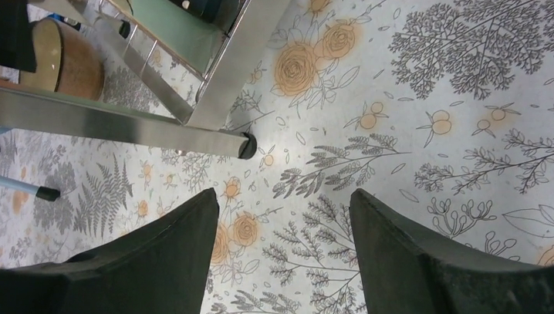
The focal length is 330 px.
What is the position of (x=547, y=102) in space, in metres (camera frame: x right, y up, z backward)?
(0.144, 0.029, -0.172)

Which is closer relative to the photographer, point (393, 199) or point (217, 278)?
point (393, 199)

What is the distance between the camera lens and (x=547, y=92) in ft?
0.564

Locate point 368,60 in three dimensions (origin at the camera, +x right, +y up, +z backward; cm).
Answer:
(6.4, 6.8, -23.2)

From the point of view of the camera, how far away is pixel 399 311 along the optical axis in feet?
0.279

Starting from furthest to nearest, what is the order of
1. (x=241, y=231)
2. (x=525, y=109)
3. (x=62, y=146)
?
(x=62, y=146)
(x=241, y=231)
(x=525, y=109)

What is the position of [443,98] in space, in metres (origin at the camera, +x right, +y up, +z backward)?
(0.103, 0.036, -0.202)

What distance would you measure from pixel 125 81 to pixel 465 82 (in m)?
0.378

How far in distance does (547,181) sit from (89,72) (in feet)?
1.514

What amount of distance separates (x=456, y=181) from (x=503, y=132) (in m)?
0.037

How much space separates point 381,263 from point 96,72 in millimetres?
442

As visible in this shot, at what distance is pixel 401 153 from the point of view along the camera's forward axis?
21.5 centimetres

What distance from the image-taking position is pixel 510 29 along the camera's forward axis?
18.3cm

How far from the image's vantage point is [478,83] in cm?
19.1

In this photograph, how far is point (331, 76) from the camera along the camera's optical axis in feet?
0.816

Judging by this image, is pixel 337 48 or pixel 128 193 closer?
pixel 337 48

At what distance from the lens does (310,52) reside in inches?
10.28

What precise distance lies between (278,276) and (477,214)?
15.2 cm

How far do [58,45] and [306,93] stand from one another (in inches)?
13.00

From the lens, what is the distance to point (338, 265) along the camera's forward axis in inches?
9.32

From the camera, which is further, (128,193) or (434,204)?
(128,193)

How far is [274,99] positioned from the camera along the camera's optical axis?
0.915ft

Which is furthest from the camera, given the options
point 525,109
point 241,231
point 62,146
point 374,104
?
point 62,146
